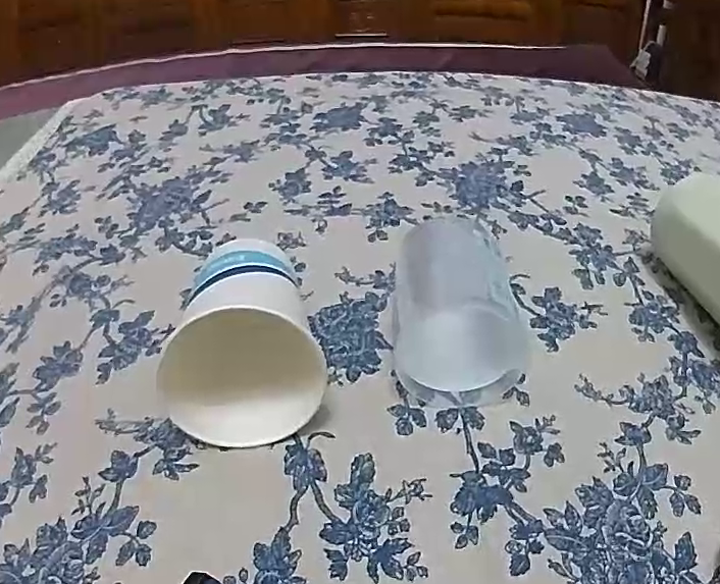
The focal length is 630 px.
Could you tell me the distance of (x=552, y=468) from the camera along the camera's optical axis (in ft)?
0.822

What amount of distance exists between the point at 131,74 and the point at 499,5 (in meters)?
0.757

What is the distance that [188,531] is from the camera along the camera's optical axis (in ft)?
0.760

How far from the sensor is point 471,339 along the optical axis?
0.895 feet

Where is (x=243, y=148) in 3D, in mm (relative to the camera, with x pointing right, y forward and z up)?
(-102, 522, 124)

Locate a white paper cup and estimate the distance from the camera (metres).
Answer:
[241,359], 0.251 metres

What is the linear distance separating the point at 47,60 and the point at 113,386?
4.184 feet

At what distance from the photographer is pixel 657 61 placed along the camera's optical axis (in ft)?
3.486

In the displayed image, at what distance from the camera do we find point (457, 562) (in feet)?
0.713

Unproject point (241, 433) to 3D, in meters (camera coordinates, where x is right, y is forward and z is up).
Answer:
(-0.053, 0.264, -0.059)

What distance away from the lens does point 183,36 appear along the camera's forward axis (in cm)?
124.7

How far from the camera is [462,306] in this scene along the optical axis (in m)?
0.259

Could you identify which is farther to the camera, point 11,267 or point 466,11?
point 466,11

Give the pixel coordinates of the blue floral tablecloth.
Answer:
[481, 195]

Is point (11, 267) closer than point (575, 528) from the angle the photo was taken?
No

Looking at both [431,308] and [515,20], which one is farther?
[515,20]

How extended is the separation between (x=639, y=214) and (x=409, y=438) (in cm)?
27.6

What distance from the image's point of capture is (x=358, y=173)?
475mm

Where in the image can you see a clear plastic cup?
(457, 319)

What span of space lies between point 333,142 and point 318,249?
0.558 ft
